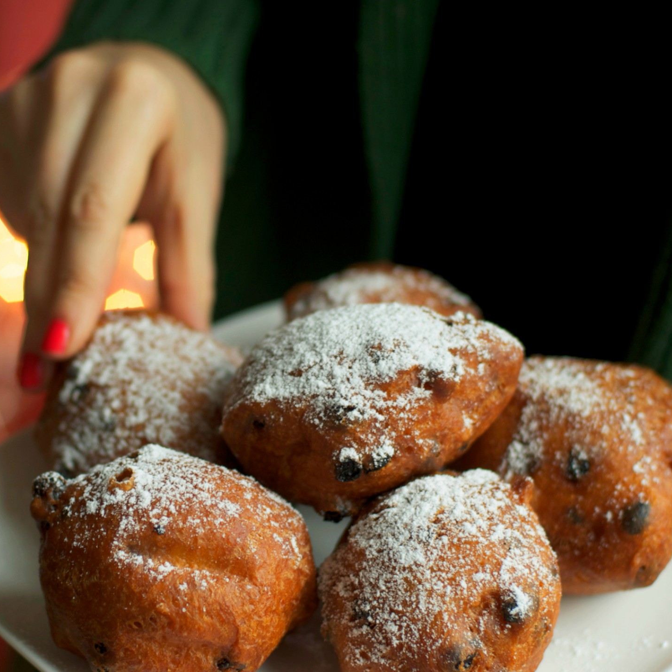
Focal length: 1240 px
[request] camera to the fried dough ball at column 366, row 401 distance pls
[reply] Approximately 324 millimeters.
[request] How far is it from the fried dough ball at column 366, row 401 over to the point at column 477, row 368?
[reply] Best guess: 32 millimeters.
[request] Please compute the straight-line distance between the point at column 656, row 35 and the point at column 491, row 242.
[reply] Roughly 100 millimeters.
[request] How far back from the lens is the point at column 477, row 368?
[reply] 330 millimeters.
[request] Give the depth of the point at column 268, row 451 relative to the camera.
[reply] Looks like 334 millimeters.
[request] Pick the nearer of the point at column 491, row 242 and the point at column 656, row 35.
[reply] The point at column 656, row 35 is in front.
